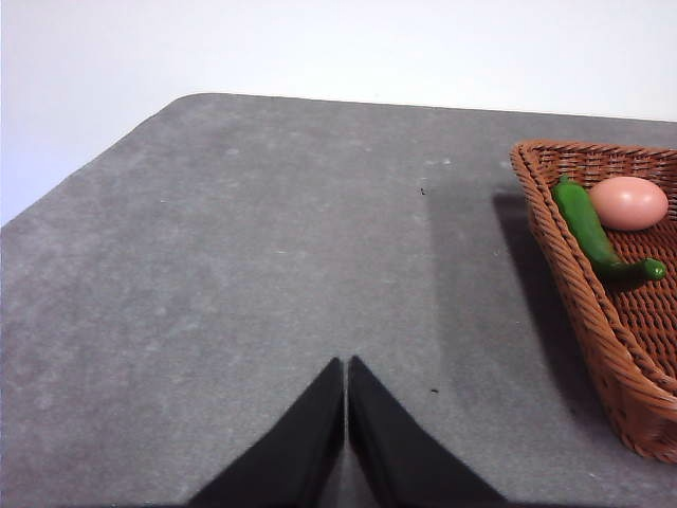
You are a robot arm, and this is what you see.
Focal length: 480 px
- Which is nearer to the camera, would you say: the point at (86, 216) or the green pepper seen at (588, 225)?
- The green pepper seen at (588, 225).
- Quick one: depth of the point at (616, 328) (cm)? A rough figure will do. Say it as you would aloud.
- Twenty-two centimetres.
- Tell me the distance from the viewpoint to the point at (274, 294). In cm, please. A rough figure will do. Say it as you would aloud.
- Thirty-three centimetres.
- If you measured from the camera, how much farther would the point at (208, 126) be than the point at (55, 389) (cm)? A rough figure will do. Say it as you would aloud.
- Thirty-five centimetres.
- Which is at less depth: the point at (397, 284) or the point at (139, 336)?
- The point at (139, 336).
